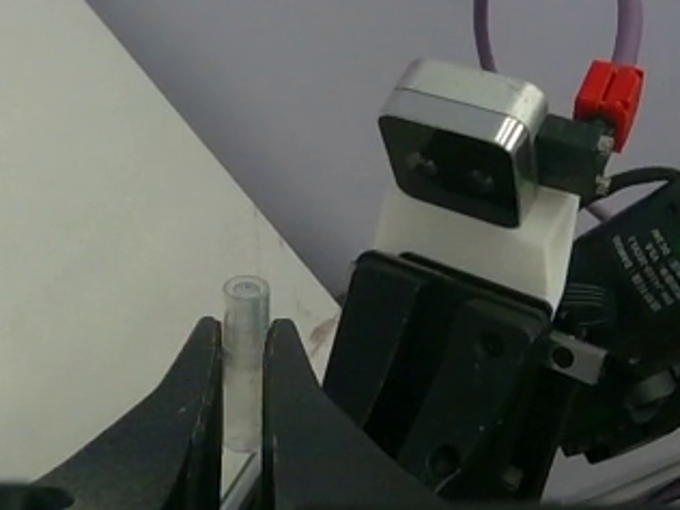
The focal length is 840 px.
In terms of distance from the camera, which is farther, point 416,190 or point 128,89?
point 128,89

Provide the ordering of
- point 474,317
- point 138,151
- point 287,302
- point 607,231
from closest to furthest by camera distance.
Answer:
point 474,317 < point 607,231 < point 138,151 < point 287,302

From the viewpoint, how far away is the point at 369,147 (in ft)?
2.509

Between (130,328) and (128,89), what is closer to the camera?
(130,328)

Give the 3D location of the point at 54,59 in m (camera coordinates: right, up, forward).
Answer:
(-0.233, 0.160, 0.667)

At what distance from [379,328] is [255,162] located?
57.9 cm

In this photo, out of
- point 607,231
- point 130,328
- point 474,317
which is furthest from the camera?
point 130,328

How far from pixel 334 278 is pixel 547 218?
0.587 m

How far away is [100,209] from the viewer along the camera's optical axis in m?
0.614

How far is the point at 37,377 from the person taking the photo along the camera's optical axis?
1.621ft

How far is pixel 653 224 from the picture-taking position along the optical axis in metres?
0.291

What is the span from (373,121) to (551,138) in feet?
1.766

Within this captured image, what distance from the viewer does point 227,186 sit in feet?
2.483

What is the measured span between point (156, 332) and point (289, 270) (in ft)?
0.632

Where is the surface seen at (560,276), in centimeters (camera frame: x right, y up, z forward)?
(6.4, -0.6, 24.9)

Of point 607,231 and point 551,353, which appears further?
point 607,231

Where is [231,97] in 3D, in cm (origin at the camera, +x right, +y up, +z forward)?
(-10.3, 14.8, 78.4)

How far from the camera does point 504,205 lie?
23.8 centimetres

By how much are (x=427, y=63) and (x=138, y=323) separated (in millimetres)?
397

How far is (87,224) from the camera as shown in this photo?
0.595 meters

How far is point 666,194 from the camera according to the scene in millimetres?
290

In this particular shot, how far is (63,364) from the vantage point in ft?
1.684

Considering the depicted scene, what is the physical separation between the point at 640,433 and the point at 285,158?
0.499 metres
